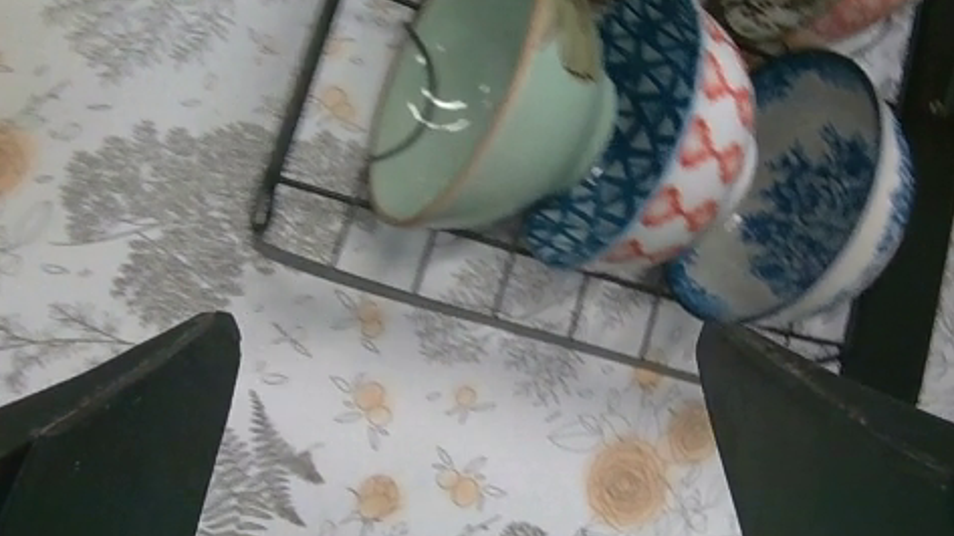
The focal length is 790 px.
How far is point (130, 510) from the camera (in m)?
0.105
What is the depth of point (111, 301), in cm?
32.2
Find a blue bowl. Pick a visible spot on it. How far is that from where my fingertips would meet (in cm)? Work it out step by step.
Where the fingertips would meet: at (467, 334), depth ≈ 14.9 cm
Blue bowl: at (648, 196), depth ≈ 26.0 cm
Ahead = object depth − fingertip depth = 26.0 − 14.9 = 11.1 cm
Right of the fingertips ≈ 5.9 cm
Down from the fingertips ≈ -3.2 cm
Distance = √(ahead² + right² + down²) = √(11.1² + 5.9² + (-3.2)²) = 13.0 cm
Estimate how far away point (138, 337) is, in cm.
32.3
